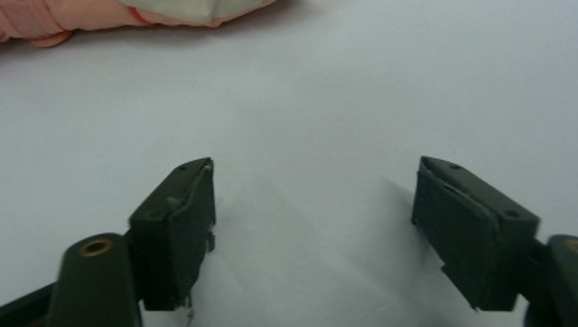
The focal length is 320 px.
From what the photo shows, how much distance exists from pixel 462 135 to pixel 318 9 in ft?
0.339

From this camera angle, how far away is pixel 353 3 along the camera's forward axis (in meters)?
0.179

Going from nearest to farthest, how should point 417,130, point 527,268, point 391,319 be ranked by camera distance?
1. point 527,268
2. point 391,319
3. point 417,130

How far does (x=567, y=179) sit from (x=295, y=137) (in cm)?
11.4

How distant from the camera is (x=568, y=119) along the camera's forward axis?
0.471 feet

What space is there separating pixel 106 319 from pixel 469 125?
5.95 inches

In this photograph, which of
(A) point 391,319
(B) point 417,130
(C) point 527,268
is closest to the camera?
(C) point 527,268

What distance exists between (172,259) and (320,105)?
0.326ft

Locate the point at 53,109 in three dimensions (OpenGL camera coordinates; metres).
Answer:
(-0.109, 0.025, -0.145)

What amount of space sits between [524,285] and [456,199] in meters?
0.022

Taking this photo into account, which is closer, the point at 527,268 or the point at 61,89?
the point at 527,268

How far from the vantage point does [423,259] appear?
99mm

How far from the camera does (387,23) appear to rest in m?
0.175

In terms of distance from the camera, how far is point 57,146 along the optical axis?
5.32 inches

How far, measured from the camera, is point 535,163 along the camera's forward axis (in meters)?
0.133

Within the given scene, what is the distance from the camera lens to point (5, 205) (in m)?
0.120

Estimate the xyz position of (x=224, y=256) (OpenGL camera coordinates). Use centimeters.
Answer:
(-2.3, -3.3, -11.1)

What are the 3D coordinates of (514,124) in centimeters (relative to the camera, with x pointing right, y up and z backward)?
(10.3, 1.8, -14.2)

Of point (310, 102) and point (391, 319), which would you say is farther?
point (310, 102)

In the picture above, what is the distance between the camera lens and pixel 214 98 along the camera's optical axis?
14.9 centimetres

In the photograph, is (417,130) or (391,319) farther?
(417,130)

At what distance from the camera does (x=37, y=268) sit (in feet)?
0.359

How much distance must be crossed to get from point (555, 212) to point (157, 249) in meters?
0.142
